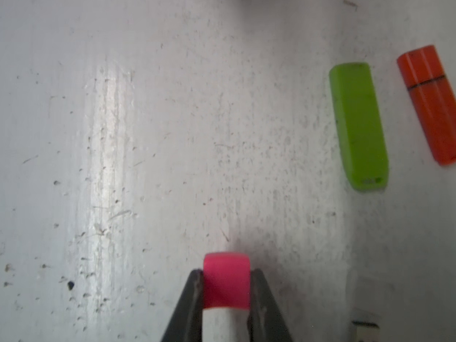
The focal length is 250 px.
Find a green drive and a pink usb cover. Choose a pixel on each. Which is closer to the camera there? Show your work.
Green drive: pixel (359, 127), depth ≈ 11.9 cm
Pink usb cover: pixel (225, 281), depth ≈ 9.0 cm
Compare the depths: 9.0 < 11.9
Closer to the camera: pink usb cover
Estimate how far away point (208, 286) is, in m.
0.090
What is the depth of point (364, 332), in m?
0.111
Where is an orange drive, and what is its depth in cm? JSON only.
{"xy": [434, 103], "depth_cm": 12.2}
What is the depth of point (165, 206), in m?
0.122
